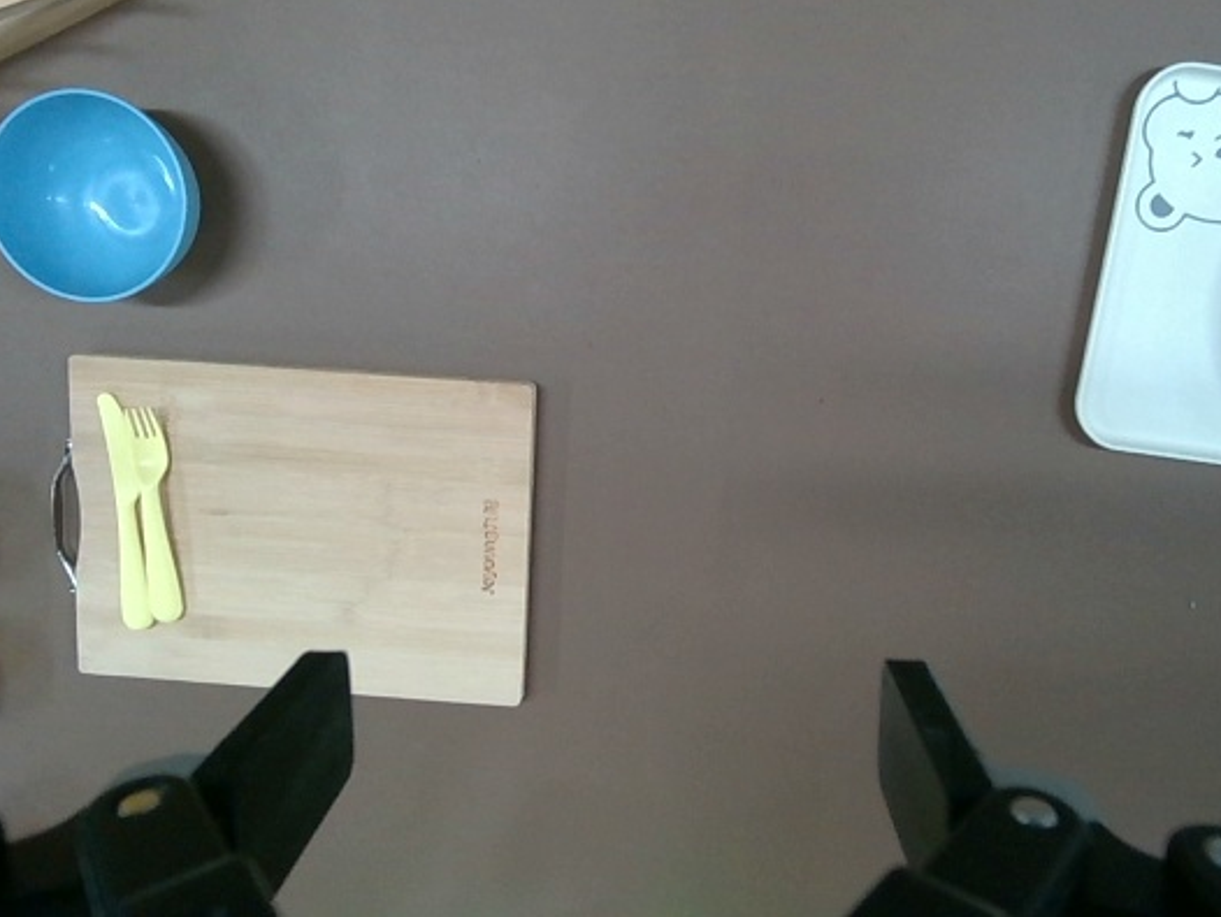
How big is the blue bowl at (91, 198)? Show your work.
Physical span ≈ 12.8 cm
Edge pixels: (16, 266), (156, 126)
Span in the image = √((156 − 16)² + (266 − 126)²) = 198 px
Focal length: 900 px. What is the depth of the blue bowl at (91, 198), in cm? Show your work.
Depth = focal length × physical span ÷ span in the image = 900 × 12.8 ÷ 198 = 58.2 cm
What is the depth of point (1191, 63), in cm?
59.8
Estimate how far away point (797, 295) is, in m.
0.626
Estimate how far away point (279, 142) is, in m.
0.619
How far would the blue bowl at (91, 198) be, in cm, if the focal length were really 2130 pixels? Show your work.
Depth = focal length × physical span ÷ span in the image = 2130 × 12.8 ÷ 198 = 137.7 cm
